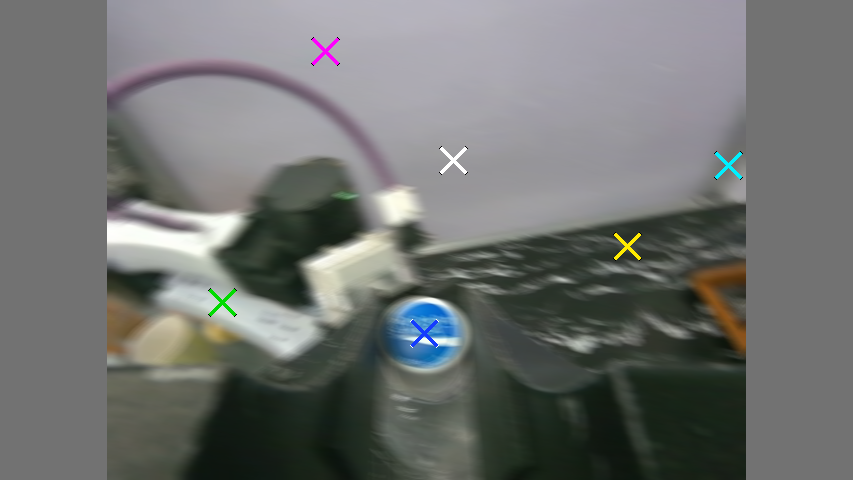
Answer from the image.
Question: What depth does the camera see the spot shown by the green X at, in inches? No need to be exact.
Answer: The range from the camera to the spot shown by the green X is 19 inches.

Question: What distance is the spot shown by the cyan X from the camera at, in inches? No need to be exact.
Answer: The depth of the spot shown by the cyan X is 30 inches.

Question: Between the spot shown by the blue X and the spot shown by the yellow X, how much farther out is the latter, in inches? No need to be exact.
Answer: Measured from the camera, the spot shown by the yellow X sits behind the spot shown by the blue X by 24 inches.

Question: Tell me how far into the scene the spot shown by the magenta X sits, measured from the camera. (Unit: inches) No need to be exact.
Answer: Judging by eye, the spot shown by the magenta X is 21 inches from the camera.

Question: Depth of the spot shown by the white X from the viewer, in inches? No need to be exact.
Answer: The distance between the lens and the spot shown by the white X is 28 inches.

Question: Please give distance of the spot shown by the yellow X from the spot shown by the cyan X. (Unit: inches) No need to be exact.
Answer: The Euclidean distance from the spot shown by the yellow X to the spot shown by the cyan X measures 10 inches.

